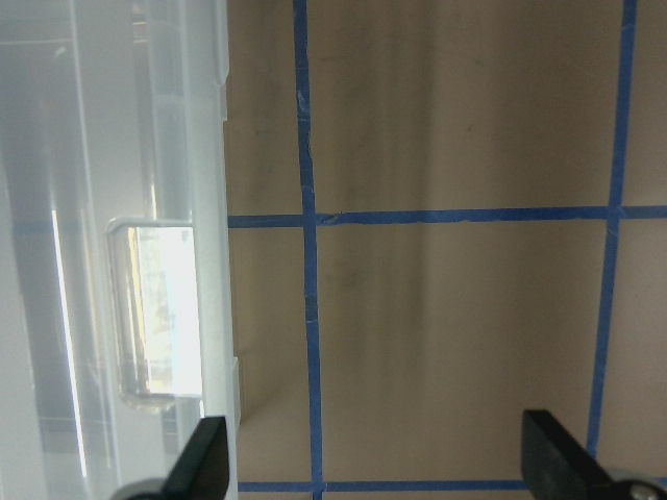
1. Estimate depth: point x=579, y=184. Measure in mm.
374 mm
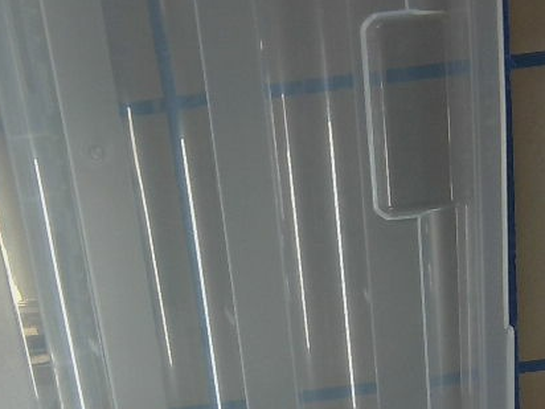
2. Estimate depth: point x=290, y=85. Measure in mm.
440 mm
